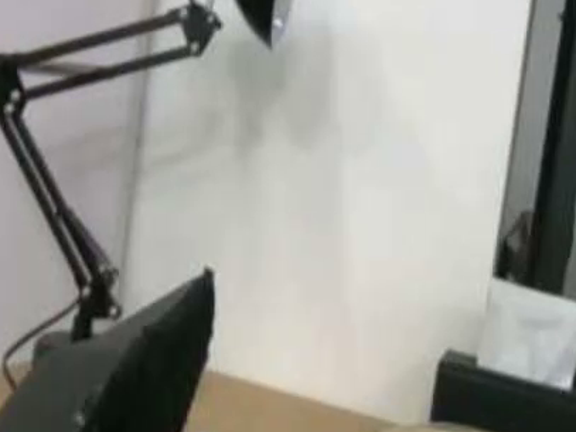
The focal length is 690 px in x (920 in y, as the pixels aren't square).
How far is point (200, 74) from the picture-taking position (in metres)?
1.038

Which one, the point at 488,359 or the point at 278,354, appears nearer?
the point at 488,359

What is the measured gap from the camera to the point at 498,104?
905 mm

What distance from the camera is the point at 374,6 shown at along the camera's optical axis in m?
0.965

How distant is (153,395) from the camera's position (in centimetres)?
11.1

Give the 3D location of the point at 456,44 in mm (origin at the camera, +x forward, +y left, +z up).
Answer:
(928, -229, 174)

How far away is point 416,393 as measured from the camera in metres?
0.916

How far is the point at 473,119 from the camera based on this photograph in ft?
3.000

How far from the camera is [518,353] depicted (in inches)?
30.84

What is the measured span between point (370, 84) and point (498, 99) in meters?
0.177

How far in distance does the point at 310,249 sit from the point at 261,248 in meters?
0.071

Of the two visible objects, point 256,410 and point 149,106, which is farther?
point 149,106

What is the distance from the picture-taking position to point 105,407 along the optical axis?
0.323 feet

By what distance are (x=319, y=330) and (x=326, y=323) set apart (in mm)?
13

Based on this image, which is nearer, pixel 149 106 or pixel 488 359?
pixel 488 359

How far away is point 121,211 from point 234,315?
0.192 meters

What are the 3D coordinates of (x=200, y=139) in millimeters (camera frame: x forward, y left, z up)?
(1032, 118, 79)

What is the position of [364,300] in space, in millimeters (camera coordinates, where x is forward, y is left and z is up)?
(945, -107, -88)

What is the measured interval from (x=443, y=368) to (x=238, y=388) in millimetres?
305

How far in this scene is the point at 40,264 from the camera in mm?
1066

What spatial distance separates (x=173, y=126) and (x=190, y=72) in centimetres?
6.2
